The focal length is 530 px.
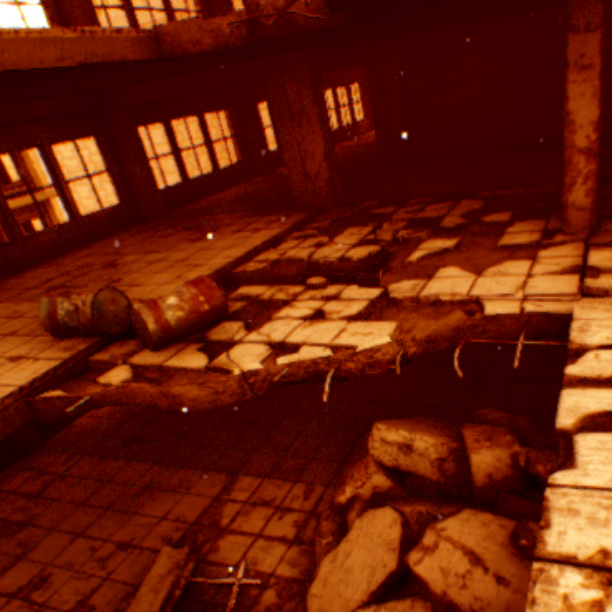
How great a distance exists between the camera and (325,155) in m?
10.9

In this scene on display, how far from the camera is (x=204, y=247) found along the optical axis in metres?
9.95

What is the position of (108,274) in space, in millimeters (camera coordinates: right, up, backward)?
(-3149, 408, -9526)

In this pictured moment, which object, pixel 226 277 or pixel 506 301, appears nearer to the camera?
pixel 506 301

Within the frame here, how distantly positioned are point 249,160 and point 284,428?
10.4m

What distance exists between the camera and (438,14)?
26.6 ft

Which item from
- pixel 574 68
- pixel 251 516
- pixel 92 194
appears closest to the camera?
pixel 574 68

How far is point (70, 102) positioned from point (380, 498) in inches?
406

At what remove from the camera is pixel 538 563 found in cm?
231

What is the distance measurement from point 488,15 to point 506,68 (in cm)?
419

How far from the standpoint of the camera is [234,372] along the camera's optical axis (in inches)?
206

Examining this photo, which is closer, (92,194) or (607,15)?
(607,15)

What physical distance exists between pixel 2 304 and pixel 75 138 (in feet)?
15.6

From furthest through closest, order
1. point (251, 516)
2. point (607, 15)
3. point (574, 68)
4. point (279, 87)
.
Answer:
point (607, 15)
point (279, 87)
point (251, 516)
point (574, 68)

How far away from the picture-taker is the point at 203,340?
6211 millimetres

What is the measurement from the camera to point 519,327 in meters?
5.16

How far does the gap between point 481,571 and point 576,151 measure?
4947 mm

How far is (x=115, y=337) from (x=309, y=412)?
409cm

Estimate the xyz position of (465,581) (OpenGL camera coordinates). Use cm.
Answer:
(144, -250, -434)

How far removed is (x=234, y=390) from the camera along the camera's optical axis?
5.28 meters

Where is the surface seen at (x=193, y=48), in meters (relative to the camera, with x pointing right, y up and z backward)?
(-1.28, 3.02, -7.35)

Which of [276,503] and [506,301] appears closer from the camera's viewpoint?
[506,301]

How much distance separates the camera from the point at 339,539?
5.94 meters
